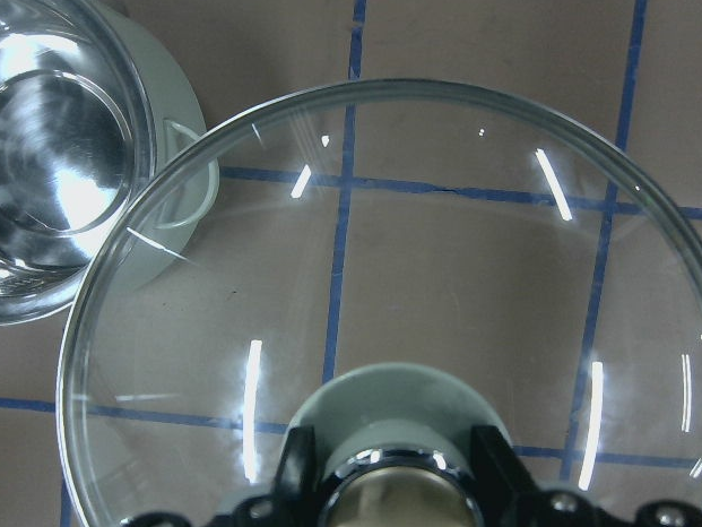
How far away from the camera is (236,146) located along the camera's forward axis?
201 mm

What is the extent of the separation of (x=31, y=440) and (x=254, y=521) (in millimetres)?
514

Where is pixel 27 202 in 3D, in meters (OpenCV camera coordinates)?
(-0.268, -0.050, 0.436)

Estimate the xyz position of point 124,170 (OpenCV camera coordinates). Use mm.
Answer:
(-186, -77, 432)

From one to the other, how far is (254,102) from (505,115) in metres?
0.312

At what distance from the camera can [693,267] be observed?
0.188 metres

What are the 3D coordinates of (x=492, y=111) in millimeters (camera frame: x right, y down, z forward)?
(53, -57, 194)

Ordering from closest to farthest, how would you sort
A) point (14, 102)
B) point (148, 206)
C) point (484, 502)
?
point (484, 502)
point (148, 206)
point (14, 102)

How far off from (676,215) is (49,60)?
1.449ft

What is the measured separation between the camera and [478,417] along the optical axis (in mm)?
155

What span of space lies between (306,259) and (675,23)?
377 mm

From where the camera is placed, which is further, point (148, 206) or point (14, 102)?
point (14, 102)

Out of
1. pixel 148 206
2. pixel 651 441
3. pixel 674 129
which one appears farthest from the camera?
pixel 651 441

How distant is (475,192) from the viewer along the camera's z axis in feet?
1.523

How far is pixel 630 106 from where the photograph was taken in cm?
44.9

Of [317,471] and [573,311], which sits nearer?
[317,471]

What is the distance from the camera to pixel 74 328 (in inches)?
7.82

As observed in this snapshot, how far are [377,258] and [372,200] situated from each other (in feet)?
0.172

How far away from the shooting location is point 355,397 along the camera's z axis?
0.156m

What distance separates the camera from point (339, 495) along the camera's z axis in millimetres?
125

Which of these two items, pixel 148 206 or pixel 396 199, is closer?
pixel 148 206

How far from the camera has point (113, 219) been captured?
1.427ft

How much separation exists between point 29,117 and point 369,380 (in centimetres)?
40.7
